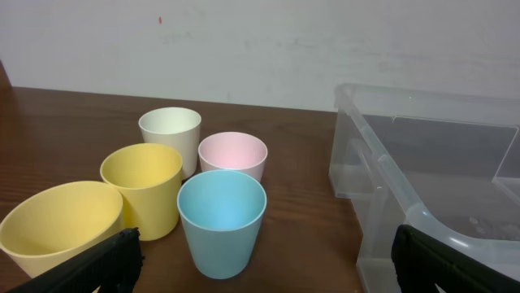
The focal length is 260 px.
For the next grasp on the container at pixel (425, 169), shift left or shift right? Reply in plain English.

Relative to the gripper, the container at pixel (425, 169) is on the right.

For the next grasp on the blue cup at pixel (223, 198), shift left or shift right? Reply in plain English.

Relative to the gripper, the blue cup at pixel (223, 198) is on the left.

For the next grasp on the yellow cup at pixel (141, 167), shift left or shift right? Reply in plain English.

Relative to the gripper, the yellow cup at pixel (141, 167) is on the left.

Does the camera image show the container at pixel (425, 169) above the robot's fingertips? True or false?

True.

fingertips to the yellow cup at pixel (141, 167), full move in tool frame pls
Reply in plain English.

Using the gripper's own axes, the move from the fingertips to the yellow cup at pixel (141, 167) is 143 mm to the left, 87 mm down and 199 mm forward.

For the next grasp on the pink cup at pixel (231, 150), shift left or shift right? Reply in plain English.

Relative to the gripper, the pink cup at pixel (231, 150) is on the left.

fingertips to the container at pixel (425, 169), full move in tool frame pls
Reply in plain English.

In the end effector's own frame, reaching the container at pixel (425, 169) takes a move of 260 mm to the right, 144 mm down and 290 mm forward.

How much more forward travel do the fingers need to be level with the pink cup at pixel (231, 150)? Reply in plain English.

The gripper's remaining advance to be level with the pink cup at pixel (231, 150) is 258 mm.

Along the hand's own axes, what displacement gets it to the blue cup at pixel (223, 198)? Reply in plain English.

Measured from the fingertips in the gripper's frame, the blue cup at pixel (223, 198) lies 41 mm to the left, 98 mm down and 156 mm forward.

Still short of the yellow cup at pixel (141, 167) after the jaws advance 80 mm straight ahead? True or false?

true

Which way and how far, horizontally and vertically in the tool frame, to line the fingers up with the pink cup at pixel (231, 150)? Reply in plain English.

To line the gripper up with the pink cup at pixel (231, 150) in its own frame, it should move 42 mm to the left and 95 mm down.

